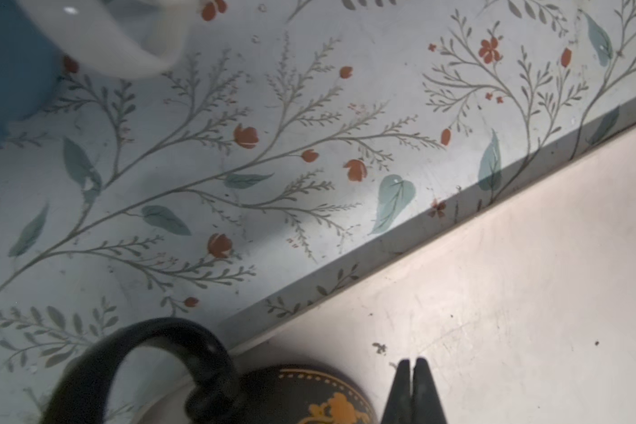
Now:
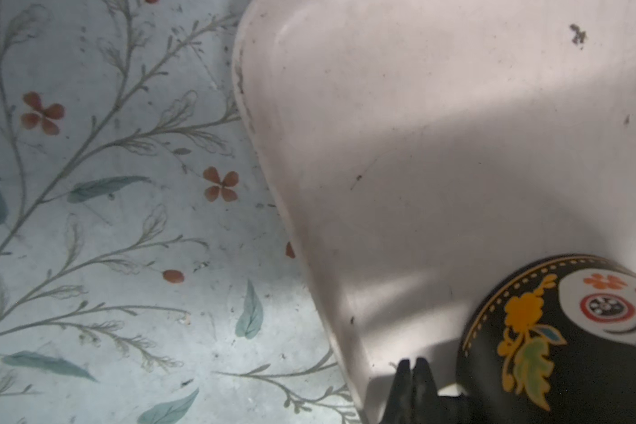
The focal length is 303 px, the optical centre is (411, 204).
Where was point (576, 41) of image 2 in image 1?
[379, 352]
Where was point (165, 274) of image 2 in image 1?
out of view
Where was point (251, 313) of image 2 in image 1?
out of view
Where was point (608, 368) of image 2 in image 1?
out of view
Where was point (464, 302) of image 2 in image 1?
out of view
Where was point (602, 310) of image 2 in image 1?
out of view
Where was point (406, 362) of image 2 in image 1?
on the gripper
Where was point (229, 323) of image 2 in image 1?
out of view
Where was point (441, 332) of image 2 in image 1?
out of view
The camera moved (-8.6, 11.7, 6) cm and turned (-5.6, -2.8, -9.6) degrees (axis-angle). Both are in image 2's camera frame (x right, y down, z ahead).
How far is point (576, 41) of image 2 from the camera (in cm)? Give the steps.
In image 1: (379, 352)
Lens distortion: small, but non-square pixels can throw off triangulation
Estimated depth ~ 11.9 cm
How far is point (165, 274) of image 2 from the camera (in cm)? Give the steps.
In image 1: out of view, so can't triangulate
Estimated depth ~ 12.5 cm
